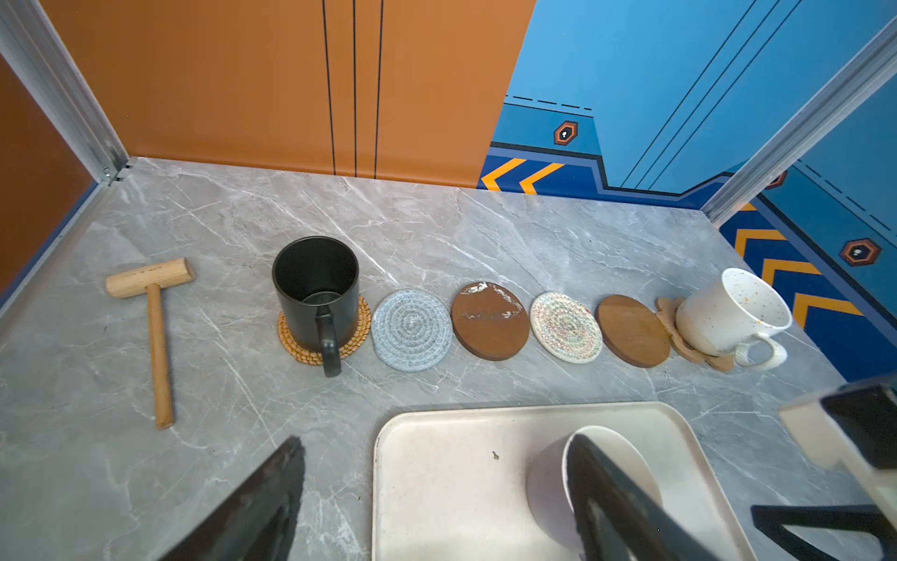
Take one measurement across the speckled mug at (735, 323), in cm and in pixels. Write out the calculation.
Actual size: about 11.5 cm
Edge pixels: (724, 354), (753, 274)
Size in pixels = sqrt((753 - 724)^2 + (354 - 274)^2) = 85 px
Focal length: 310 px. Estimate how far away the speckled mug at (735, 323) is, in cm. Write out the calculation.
Depth = focal length * actual size / size in pixels = 310 * 11.5 / 85 = 41.9 cm
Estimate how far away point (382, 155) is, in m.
0.56
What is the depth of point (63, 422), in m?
0.28
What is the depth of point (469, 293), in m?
0.44
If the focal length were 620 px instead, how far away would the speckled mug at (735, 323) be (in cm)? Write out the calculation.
Depth = focal length * actual size / size in pixels = 620 * 11.5 / 85 = 83.9 cm
